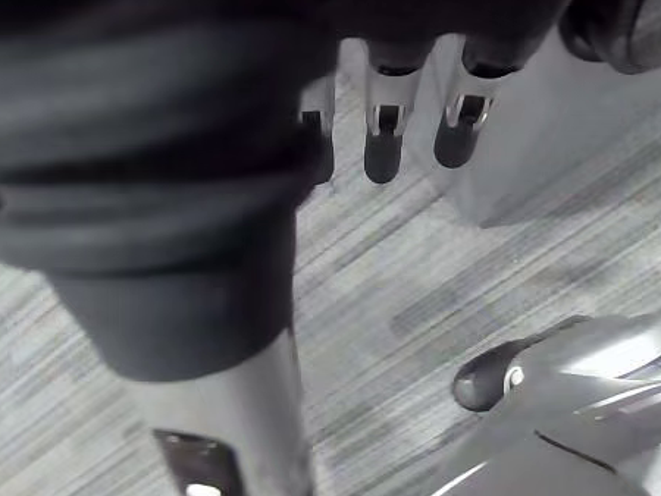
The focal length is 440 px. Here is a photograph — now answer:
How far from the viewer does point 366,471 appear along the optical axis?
1.941 feet

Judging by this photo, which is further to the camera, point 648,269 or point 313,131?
point 648,269

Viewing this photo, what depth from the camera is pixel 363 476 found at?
1.943 feet

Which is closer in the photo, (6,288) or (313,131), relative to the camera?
(313,131)

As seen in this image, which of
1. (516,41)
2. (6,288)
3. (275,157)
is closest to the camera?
(275,157)

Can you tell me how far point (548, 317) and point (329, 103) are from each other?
20.15 inches

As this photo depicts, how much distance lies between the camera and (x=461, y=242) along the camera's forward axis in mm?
605

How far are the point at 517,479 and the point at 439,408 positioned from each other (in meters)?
0.504

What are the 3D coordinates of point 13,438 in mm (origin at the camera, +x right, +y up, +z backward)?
(-590, -354, -793)

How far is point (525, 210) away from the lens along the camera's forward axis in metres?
0.584

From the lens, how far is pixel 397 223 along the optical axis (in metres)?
0.639

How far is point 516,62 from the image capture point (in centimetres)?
12.0

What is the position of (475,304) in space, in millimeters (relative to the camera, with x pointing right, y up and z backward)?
(191, -75, -586)

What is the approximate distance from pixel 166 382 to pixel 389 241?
0.593 meters

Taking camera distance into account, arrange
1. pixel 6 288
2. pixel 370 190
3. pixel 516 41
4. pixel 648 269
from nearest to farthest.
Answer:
1. pixel 516 41
2. pixel 648 269
3. pixel 370 190
4. pixel 6 288

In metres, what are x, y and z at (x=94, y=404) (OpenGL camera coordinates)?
(-0.408, -0.271, -0.745)

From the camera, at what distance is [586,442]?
0.114m

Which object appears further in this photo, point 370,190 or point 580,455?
point 370,190

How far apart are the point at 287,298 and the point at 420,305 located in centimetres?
56.4

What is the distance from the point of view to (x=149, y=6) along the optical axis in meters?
0.041

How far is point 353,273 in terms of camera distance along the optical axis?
648 millimetres

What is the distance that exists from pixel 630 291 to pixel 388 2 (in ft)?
1.938

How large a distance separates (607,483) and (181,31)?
119 mm
